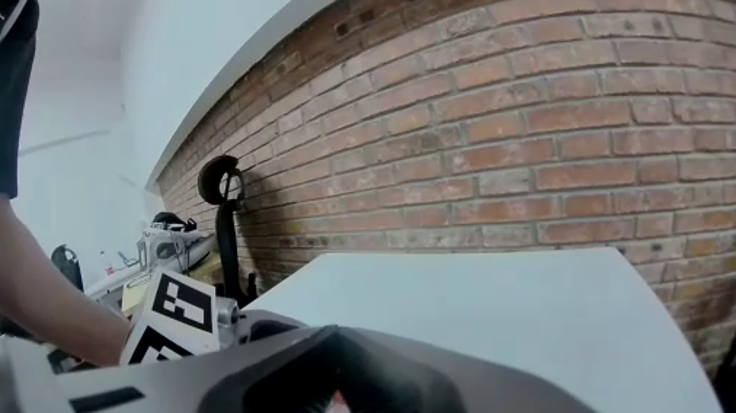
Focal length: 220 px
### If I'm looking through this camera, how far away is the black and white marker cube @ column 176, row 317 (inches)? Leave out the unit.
5.2

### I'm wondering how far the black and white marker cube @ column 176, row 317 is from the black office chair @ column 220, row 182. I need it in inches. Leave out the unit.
29.2

